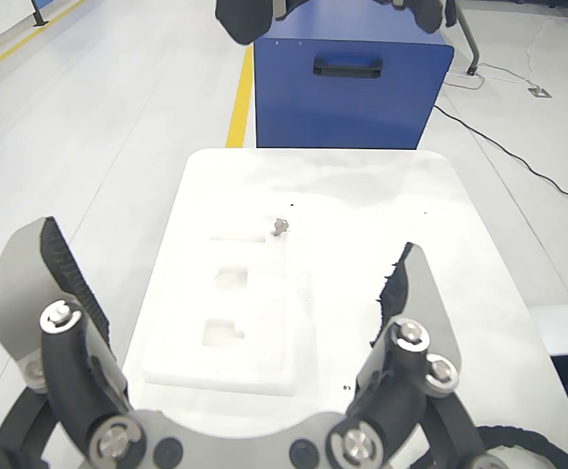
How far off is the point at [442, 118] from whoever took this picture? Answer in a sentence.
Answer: Its depth is about 204.1 cm.
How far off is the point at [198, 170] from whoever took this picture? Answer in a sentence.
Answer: Its depth is about 70.8 cm.
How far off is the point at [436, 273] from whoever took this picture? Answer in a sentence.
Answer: Its depth is about 55.7 cm.
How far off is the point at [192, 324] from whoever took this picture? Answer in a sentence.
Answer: Its depth is about 43.5 cm.
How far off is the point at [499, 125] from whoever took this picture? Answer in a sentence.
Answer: Its depth is about 200.3 cm.
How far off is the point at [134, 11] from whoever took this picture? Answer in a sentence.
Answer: Its depth is about 332.1 cm.
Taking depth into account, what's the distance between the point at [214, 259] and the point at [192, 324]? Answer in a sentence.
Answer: I get 11.5 cm.
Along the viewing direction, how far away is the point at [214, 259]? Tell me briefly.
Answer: Approximately 51.1 cm.
